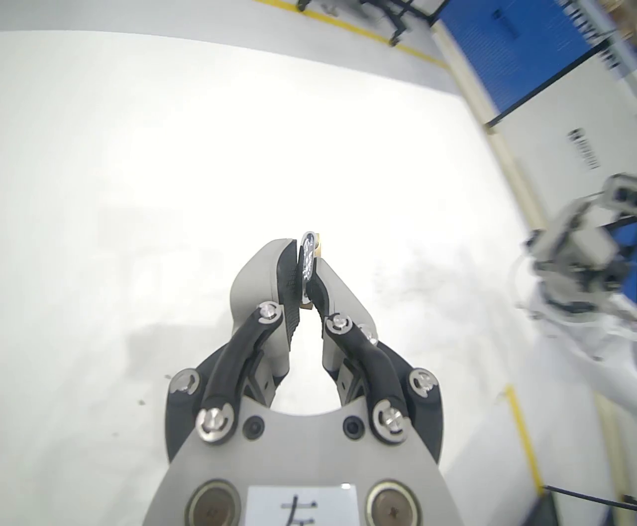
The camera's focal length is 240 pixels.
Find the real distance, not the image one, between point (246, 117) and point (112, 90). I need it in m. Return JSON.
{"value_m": 0.129}
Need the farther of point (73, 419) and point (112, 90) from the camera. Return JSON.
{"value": "point (112, 90)"}
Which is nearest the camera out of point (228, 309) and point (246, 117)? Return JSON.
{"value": "point (228, 309)"}
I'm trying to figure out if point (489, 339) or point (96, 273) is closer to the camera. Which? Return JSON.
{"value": "point (96, 273)"}
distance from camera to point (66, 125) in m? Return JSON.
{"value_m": 0.182}
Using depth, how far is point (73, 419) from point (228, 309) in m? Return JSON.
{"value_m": 0.127}
